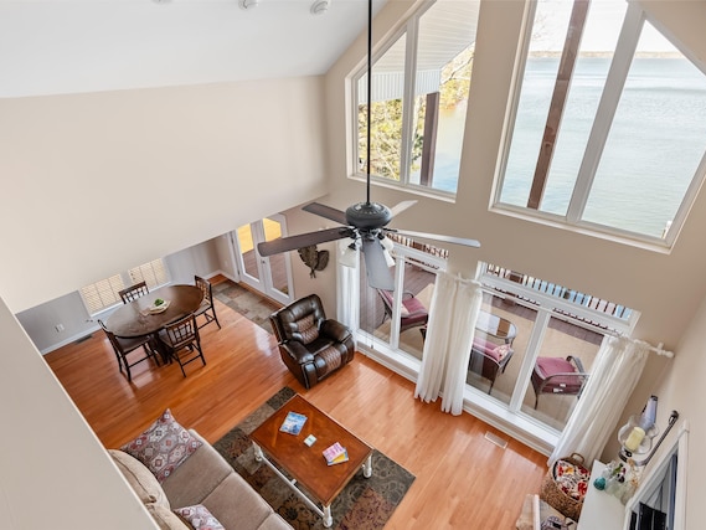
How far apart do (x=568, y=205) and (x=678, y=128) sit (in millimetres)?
956

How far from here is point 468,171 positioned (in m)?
3.89

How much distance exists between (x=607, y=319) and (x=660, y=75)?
7.20 ft

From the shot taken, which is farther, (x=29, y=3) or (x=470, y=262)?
(x=470, y=262)

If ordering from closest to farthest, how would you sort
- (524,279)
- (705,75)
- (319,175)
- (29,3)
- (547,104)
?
(29,3), (705,75), (547,104), (524,279), (319,175)

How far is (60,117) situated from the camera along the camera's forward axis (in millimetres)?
2881

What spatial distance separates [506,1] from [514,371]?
4.15 m

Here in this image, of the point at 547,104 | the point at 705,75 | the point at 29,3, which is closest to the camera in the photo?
the point at 29,3

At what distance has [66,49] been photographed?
246 cm

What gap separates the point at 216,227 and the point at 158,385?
297 cm

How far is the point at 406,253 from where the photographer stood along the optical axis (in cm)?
504

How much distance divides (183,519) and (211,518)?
22 centimetres

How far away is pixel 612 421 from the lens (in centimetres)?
374

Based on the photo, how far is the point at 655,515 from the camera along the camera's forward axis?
7.92 ft

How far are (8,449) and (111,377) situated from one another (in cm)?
629

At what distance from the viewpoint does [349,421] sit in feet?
16.3

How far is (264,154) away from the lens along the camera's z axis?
14.2 ft

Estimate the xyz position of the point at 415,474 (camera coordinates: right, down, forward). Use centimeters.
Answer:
(72, 243, 429)

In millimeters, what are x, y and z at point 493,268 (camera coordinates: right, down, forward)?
(1635, 43, 4297)

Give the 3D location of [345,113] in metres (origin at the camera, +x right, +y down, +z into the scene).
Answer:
(-0.09, -1.91, 4.68)

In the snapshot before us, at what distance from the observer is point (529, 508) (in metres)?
3.78

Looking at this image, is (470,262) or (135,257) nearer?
(135,257)
